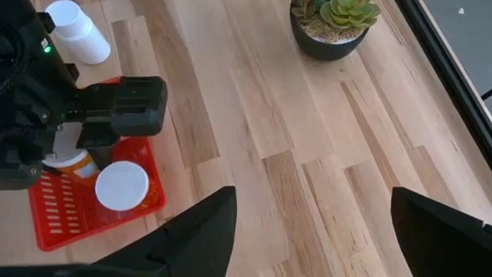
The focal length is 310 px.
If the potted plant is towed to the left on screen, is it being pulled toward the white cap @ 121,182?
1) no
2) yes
2
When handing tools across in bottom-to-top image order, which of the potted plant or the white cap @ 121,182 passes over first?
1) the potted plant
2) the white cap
2
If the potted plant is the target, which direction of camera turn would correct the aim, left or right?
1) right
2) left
1
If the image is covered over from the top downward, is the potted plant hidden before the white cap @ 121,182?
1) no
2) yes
2
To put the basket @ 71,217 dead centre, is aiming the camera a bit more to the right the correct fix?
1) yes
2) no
2
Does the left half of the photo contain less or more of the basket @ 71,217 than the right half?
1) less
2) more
2
